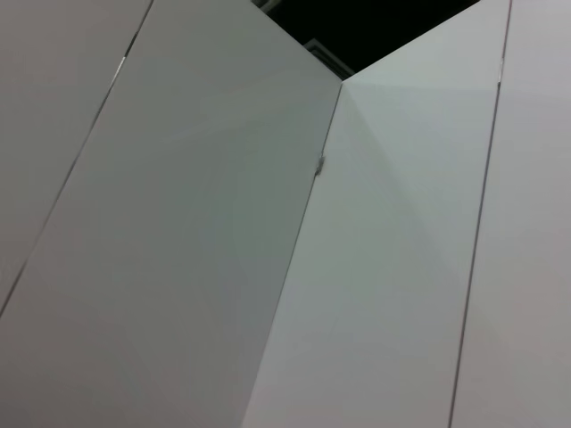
If I'm looking through this camera, how far away is the surface at column 507, row 222 in cm? Answer in JSON.
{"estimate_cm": 61.6}
The surface at column 454, row 53 is how far from the camera in cm? Answer in JSON.
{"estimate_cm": 84.3}
depth of the surface at column 43, row 270
In cm, please. Answer in JSON.
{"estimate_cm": 72.6}
